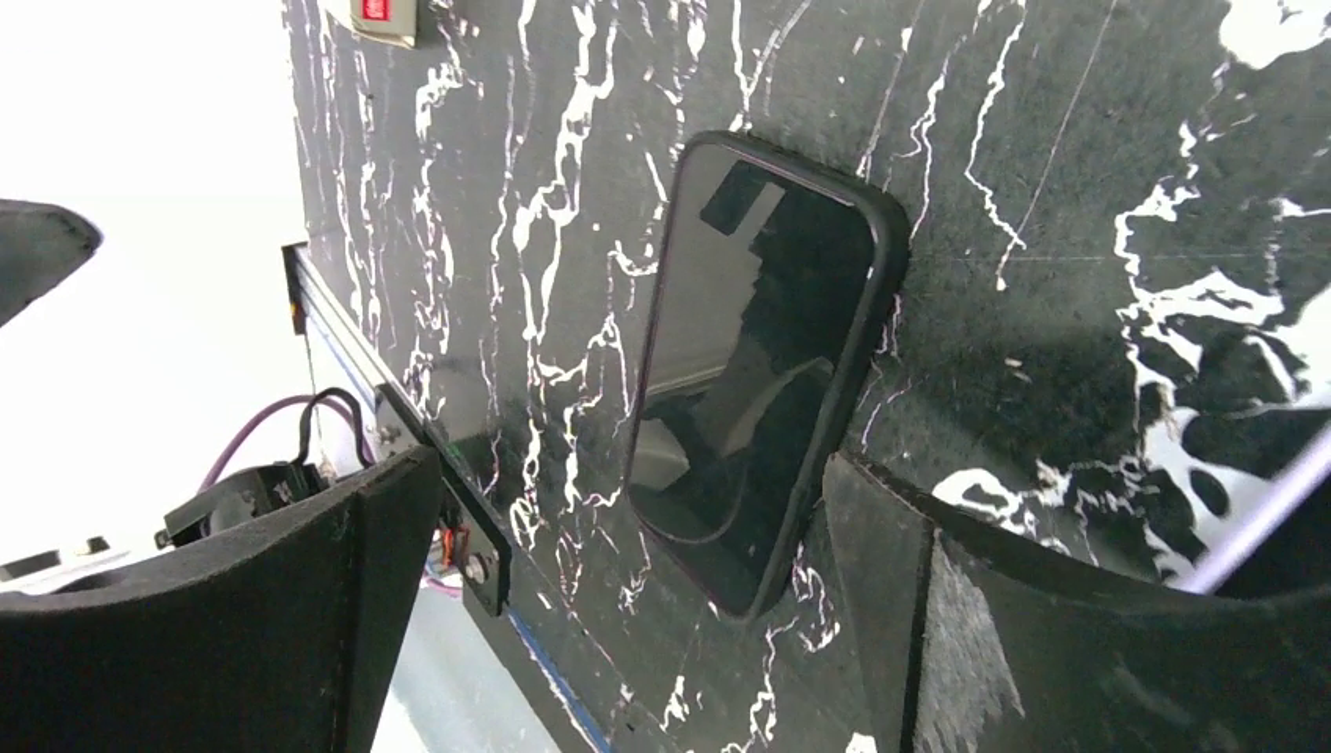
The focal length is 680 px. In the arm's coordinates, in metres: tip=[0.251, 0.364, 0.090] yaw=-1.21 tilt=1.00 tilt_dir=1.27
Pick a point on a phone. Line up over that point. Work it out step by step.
Phone: at (784, 250)
Spot straight below the gripper: (815, 400)
Offset right in the image ≈ -0.011 m
Offset up in the image ≈ 0.041 m
Image right, in the arm's axes = (cos(yaw), sin(yaw)) = (cos(-1.21), sin(-1.21)) = (0.353, -0.936)
Image up, in the arm's axes = (-sin(yaw), cos(yaw)) = (0.936, 0.353)
Move = offset right * image right + offset up * image up = -0.011 * (0.353, -0.936) + 0.041 * (0.936, 0.353) = (0.034, 0.025) m
New position = tip + move = (0.251, 0.364) + (0.034, 0.025) = (0.285, 0.389) m
Distance to move = sqrt(0.034^2 + 0.025^2) = 0.042 m
Lined up already (within 0.02 m)? 0.042 >= 0.02, so no
